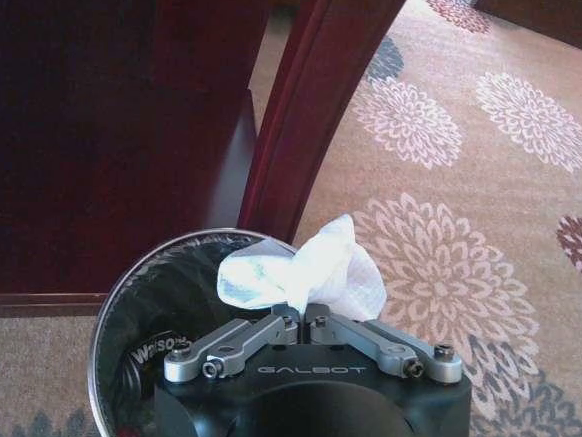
Distance of the point at (544, 394) from the lens in meters? Number only.
0.709

The point at (525, 11) is how far from the camera in meters? Number only.
1.699

In terms of distance to the camera, which is greater: the point at (29, 237) or the point at (456, 256)?
point at (456, 256)

